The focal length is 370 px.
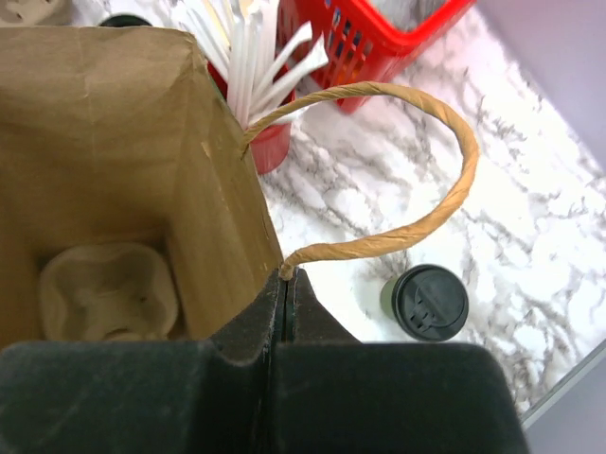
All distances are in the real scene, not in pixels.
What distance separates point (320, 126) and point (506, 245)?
33.4cm

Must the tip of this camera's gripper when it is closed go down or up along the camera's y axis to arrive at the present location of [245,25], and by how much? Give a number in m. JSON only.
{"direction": "up", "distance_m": 0.214}

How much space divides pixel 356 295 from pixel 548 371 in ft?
1.01

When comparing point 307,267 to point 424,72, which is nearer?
point 307,267

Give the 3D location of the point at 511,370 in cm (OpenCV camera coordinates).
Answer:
(30.0, 20.6, 53.6)

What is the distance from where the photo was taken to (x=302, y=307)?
0.10 metres

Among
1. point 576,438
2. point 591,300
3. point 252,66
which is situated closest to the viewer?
point 252,66

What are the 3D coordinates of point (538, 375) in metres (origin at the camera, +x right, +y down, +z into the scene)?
(0.341, 0.214, 0.539)

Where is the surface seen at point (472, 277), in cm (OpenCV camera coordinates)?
(24.8, 7.2, 54.9)

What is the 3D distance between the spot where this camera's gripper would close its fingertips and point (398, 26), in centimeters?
35.3

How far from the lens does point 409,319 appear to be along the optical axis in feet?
1.35

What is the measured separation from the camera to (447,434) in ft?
0.10

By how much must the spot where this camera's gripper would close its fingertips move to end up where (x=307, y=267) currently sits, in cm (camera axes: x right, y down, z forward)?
(0.8, 3.4, 37.8)

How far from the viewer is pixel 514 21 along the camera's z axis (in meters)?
0.58

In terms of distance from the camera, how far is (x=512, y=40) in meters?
0.60

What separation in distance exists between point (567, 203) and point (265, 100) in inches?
19.59

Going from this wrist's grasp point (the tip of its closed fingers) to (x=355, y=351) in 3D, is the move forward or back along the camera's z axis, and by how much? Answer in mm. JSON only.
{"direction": "back", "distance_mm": 115}

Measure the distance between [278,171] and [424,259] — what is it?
0.818 ft

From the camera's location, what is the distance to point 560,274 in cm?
56.3

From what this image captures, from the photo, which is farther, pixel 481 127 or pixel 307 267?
pixel 481 127

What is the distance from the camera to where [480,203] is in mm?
566

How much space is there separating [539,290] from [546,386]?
0.454 ft

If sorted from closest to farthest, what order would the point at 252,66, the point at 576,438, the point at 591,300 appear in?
1. the point at 252,66
2. the point at 576,438
3. the point at 591,300

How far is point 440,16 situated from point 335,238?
302 millimetres

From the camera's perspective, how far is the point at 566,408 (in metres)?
0.54

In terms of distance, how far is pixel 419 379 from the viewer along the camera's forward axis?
3.2 cm

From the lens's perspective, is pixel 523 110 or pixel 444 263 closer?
pixel 444 263
